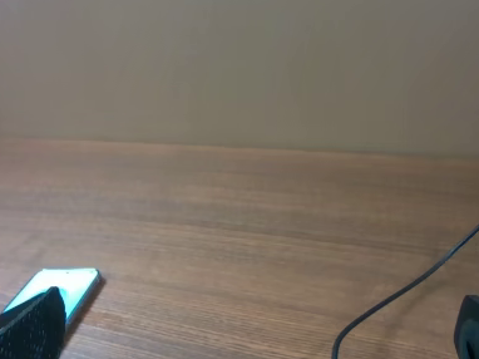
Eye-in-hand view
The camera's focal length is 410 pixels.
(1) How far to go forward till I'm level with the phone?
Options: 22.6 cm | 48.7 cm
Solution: 22.6 cm
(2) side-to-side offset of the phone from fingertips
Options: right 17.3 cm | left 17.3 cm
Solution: left 17.3 cm
